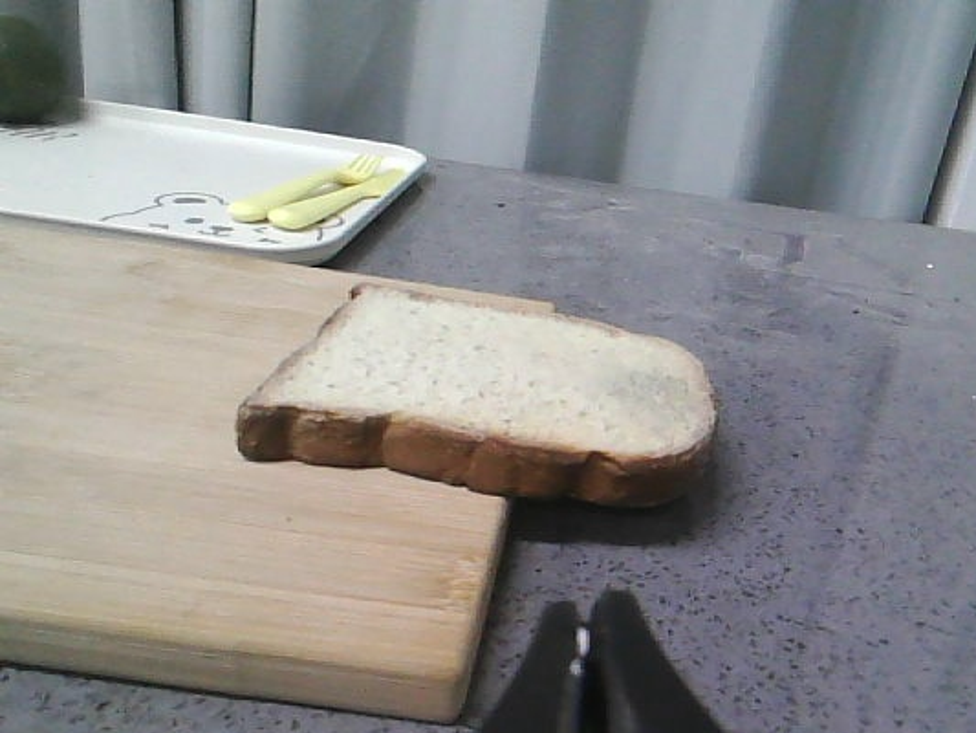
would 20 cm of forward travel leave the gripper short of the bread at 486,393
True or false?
False
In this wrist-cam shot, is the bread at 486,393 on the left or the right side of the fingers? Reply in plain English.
The lateral correction needed for the bread at 486,393 is to the left.
